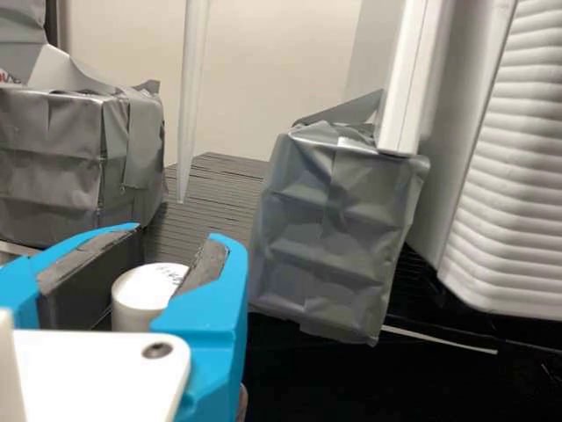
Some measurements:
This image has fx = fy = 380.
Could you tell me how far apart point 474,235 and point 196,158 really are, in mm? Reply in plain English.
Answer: Approximately 581 mm.
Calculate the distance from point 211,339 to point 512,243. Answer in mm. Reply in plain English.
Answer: Around 175 mm.
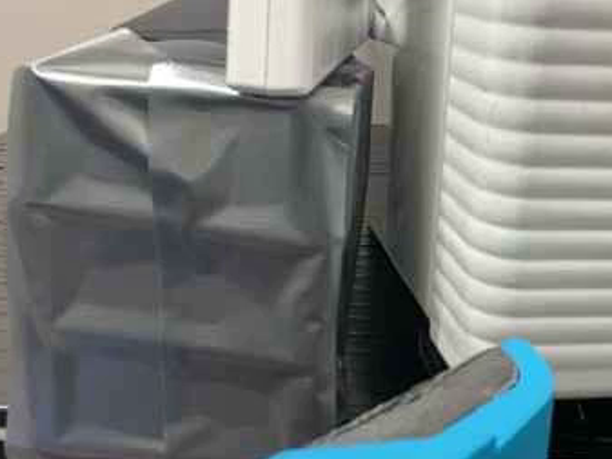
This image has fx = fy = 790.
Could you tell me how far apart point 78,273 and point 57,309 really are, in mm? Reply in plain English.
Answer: Approximately 13 mm.
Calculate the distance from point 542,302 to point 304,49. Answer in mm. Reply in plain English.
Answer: Around 83 mm.
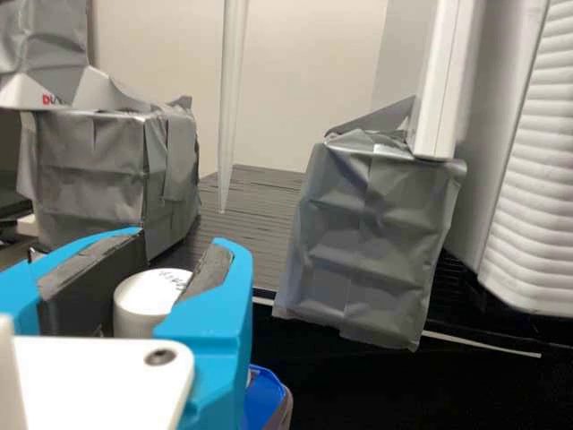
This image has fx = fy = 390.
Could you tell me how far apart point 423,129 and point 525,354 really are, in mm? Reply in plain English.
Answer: Approximately 175 mm.
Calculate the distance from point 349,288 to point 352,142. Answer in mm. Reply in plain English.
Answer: Around 92 mm.
